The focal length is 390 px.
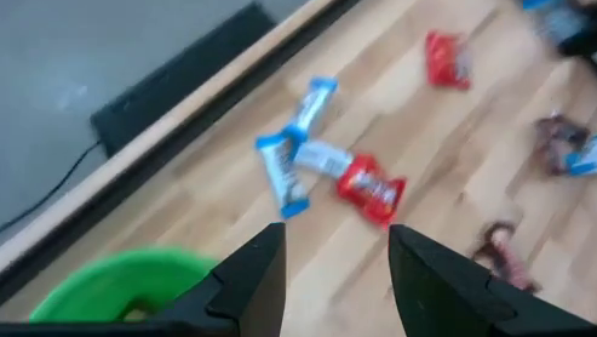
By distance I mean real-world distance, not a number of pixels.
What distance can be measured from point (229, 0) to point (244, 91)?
113.6 centimetres

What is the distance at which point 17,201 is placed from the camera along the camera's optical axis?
1127mm

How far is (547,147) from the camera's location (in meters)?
0.526

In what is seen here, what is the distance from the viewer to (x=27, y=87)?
1.213 m

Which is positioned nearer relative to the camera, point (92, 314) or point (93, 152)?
point (92, 314)

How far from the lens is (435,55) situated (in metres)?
0.532

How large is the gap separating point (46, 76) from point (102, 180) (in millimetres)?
1070

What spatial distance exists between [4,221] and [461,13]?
1256 millimetres

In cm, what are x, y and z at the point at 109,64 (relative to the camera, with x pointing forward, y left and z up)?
(128.6, 61.7, 33.8)

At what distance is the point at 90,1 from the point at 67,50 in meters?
0.195

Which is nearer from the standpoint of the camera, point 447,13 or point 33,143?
point 447,13

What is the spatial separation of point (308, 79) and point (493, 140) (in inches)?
10.53

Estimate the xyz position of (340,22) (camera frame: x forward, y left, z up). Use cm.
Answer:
(52.0, -5.6, 19.3)

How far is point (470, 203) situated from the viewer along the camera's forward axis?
498mm

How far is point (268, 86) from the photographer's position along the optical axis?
0.474 meters

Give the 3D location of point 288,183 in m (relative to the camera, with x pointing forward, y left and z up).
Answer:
(0.439, 0.011, -0.017)

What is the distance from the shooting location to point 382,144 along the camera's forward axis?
0.490 meters

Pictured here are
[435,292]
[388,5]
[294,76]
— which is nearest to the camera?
[435,292]

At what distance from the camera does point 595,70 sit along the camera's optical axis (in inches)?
23.80

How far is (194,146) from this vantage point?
0.437 meters

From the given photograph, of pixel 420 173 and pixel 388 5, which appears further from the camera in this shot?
pixel 388 5

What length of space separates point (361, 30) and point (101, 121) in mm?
529

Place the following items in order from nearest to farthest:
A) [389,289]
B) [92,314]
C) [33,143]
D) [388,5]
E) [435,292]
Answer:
[435,292], [92,314], [389,289], [388,5], [33,143]
